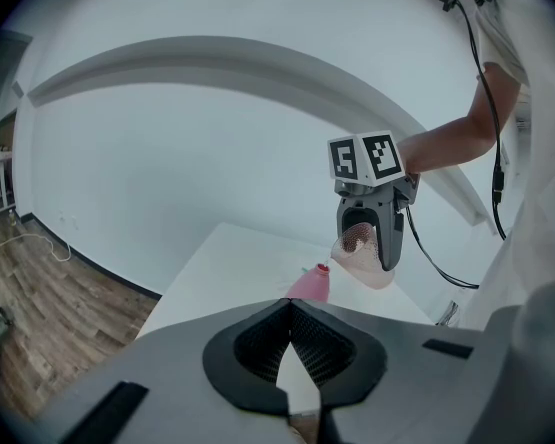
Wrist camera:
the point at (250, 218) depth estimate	0.72 metres
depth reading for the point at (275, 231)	0.74 metres
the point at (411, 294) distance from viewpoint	0.99 metres
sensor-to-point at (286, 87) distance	0.53 metres
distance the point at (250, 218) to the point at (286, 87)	0.62 metres
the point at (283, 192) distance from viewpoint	0.68 metres
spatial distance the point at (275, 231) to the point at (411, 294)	1.40 metres
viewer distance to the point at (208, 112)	0.55 metres
